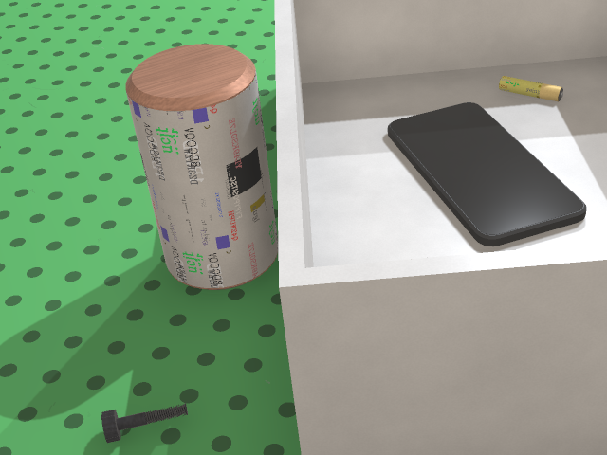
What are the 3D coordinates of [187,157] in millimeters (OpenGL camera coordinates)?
(-57, 34, -431)

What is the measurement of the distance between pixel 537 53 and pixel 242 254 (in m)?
0.32

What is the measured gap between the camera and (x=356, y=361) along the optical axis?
32.6 centimetres

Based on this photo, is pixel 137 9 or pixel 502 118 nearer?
pixel 502 118

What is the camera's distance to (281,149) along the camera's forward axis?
0.38 meters

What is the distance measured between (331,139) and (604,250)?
316 mm

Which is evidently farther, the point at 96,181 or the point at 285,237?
the point at 96,181

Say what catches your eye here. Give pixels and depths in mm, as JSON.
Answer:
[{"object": "can", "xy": [205, 163], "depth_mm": 434}, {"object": "battery", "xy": [531, 88], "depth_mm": 618}, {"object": "bolt", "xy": [136, 420], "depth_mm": 406}, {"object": "phone", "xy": [485, 174], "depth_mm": 537}]

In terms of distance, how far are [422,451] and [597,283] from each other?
0.10 m

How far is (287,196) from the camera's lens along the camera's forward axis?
346 mm

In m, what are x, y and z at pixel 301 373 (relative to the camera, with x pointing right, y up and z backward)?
(-0.001, -0.055, -0.329)

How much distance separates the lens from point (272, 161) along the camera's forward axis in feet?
1.94

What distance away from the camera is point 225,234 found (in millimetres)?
462

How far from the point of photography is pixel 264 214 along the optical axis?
1.556ft

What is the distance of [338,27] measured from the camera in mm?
643

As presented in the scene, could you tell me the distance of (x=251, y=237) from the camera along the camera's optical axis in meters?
0.47

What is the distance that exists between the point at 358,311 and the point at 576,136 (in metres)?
0.32
